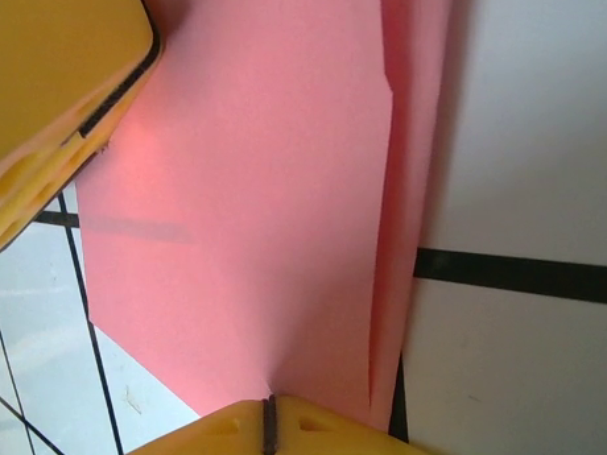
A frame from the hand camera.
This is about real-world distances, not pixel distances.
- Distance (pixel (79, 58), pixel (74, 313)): 11 cm
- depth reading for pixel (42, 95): 6 cm
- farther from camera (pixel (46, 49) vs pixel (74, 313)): pixel (74, 313)
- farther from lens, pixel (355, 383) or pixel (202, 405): pixel (202, 405)
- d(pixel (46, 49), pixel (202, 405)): 8 cm
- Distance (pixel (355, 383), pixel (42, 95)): 6 cm
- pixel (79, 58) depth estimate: 6 cm
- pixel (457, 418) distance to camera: 7 cm
